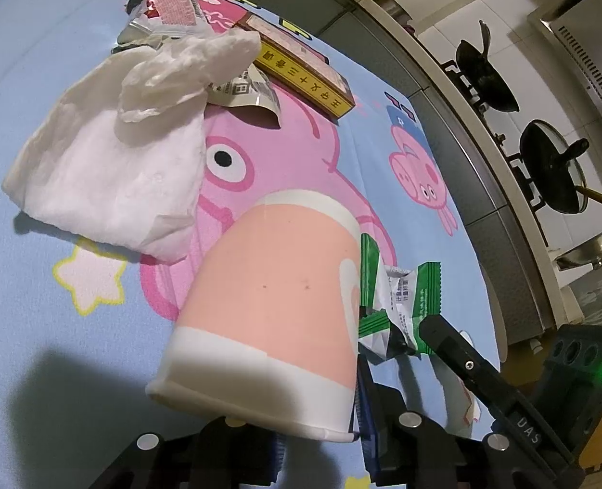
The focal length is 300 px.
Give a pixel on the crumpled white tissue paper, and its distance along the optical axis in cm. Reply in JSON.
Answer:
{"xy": [119, 169], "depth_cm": 10.0}

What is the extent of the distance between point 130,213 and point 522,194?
77.0 cm

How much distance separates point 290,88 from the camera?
0.224m

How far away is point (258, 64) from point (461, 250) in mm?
331

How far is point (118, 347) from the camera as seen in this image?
0.270 feet

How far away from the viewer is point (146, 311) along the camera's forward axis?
0.095 metres

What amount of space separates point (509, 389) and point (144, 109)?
0.213m

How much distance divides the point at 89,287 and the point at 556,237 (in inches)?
53.95

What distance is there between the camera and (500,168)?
58.9 centimetres

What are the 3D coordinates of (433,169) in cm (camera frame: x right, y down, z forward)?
(20.4, -12.4, 42.1)

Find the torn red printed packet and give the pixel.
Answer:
[172, 10]

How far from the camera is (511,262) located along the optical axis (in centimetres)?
62.2

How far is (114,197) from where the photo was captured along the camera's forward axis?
3.74 inches

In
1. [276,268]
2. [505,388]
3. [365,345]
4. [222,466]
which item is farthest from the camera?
[365,345]

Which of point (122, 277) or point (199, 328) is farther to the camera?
point (122, 277)

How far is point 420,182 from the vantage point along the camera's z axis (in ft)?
1.142

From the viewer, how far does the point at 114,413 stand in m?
0.071

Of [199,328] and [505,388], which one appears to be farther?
[505,388]

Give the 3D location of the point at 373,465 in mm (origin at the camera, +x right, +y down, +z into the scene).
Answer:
(18, 57, 59)
